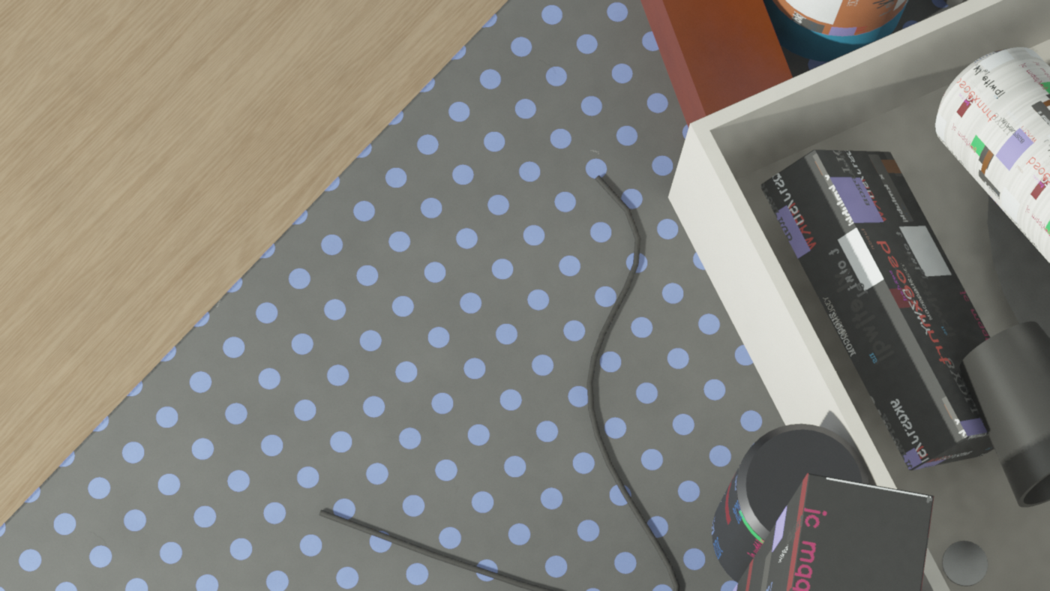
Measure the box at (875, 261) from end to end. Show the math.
Physical size ≈ 18.3 cm
Endpoints: (816, 149), (977, 456)
Size in pixels = sqrt((977 - 816)^2 + (456 - 149)^2) = 347 px
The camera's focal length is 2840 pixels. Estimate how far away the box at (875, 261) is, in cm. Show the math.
Depth = focal length * physical size / size in pixels = 2840 * 18.3 / 347 = 149.8 cm
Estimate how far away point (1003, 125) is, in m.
1.436
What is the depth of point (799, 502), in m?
1.224
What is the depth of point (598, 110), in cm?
157.9
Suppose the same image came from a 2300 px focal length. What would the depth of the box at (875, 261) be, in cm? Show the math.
Depth = focal length * physical size / size in pixels = 2300 * 18.3 / 347 = 121.3 cm
